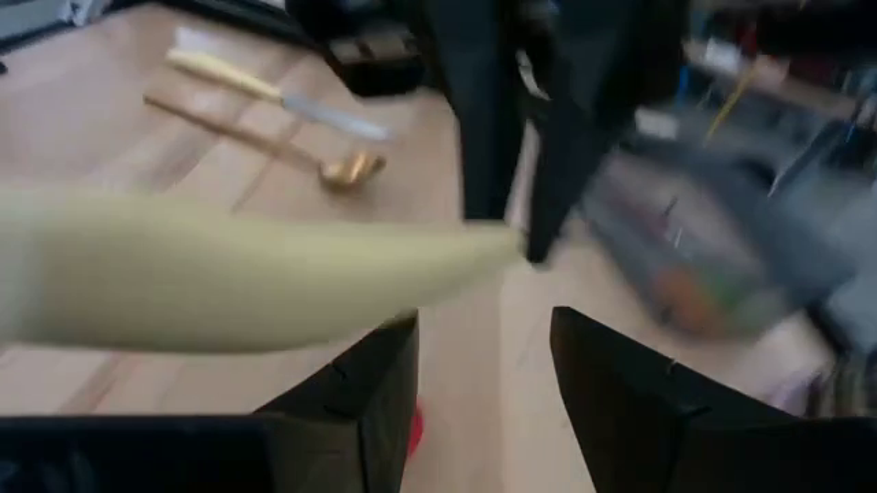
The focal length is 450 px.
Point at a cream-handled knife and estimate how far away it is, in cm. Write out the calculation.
Location: (196, 62)
Opposite edges: (169, 52), (389, 136)
Apparent size = sqrt((389 - 169)^2 + (136 - 52)^2) = 235 px
Physical size: about 22.5 cm
Depth = focal length * physical size / apparent size = 450 * 22.5 / 235 = 43.1 cm
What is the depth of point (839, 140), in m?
2.372
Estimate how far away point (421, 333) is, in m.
0.267
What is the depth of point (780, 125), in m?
4.139
